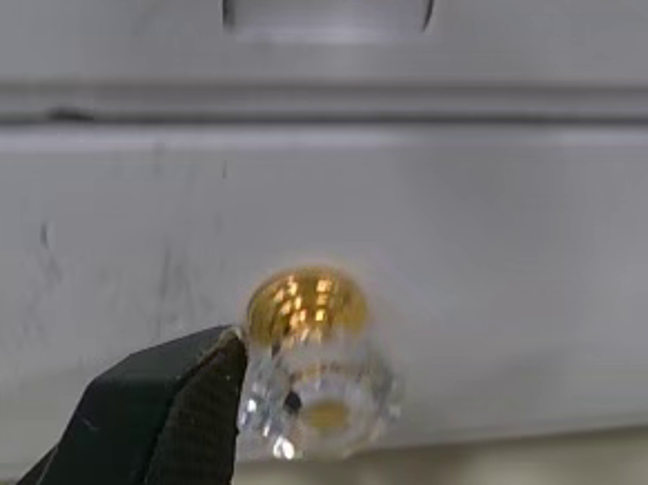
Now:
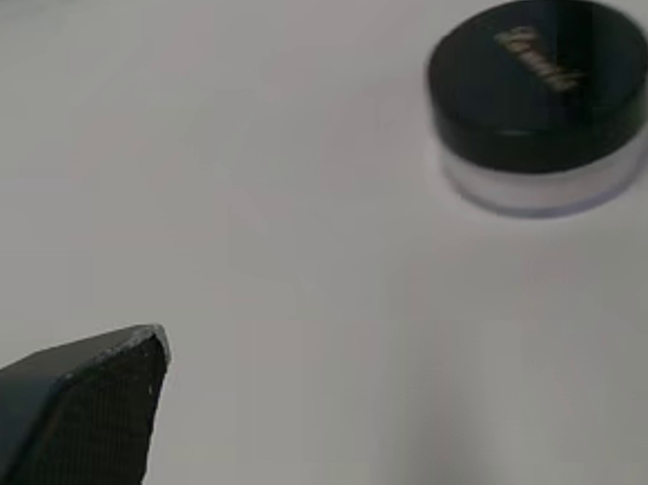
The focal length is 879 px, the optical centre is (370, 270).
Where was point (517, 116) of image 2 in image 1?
out of view
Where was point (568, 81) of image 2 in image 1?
out of view
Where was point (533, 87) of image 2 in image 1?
out of view
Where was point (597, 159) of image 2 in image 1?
out of view
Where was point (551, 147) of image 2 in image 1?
out of view
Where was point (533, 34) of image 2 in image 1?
out of view
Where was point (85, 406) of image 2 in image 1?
on the gripper
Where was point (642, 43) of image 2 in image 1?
out of view
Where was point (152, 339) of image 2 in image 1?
on the gripper
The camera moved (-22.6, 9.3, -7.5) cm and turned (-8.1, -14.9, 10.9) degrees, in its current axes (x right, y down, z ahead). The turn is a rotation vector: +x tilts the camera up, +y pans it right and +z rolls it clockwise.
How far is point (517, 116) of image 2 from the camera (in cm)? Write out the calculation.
In image 1: out of view, so can't triangulate
Depth by eye: about 19.0 cm
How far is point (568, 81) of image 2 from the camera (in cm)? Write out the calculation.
In image 1: out of view, so can't triangulate
Depth by eye: about 19.3 cm
